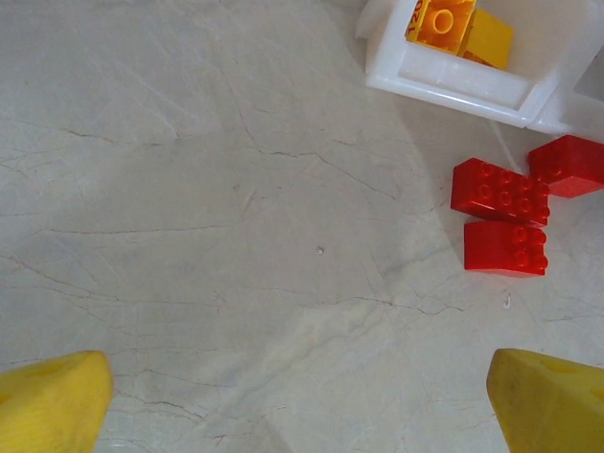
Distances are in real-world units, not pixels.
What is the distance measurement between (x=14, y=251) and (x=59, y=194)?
0.110 feet

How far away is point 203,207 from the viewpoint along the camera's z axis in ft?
0.681

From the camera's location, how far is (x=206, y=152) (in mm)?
215

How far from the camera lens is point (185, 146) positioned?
0.212 m

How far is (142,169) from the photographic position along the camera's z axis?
0.202 m

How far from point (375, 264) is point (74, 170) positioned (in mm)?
175

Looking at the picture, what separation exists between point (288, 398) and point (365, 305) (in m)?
0.069

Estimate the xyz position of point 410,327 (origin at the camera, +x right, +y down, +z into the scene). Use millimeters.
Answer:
(66, 61, 230)

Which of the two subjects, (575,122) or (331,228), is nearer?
(331,228)

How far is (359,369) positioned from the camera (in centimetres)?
21.4

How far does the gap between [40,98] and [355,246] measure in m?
0.191

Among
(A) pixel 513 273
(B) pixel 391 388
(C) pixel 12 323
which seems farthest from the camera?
(A) pixel 513 273

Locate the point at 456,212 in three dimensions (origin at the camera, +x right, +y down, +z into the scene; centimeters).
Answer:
(10.6, -1.0, 25.8)

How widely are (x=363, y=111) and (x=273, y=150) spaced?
7.1cm

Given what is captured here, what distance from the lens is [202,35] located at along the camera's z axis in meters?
0.230

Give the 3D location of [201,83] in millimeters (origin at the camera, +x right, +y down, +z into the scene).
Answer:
(-60, -85, 223)

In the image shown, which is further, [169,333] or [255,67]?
[255,67]

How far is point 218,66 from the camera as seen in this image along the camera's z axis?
0.229 meters

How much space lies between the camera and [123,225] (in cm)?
19.3

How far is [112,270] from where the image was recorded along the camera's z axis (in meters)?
0.187

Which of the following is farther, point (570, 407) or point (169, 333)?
point (169, 333)

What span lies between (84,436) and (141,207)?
134 millimetres

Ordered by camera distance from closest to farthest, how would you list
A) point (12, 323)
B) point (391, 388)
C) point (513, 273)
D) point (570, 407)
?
1. point (570, 407)
2. point (12, 323)
3. point (391, 388)
4. point (513, 273)
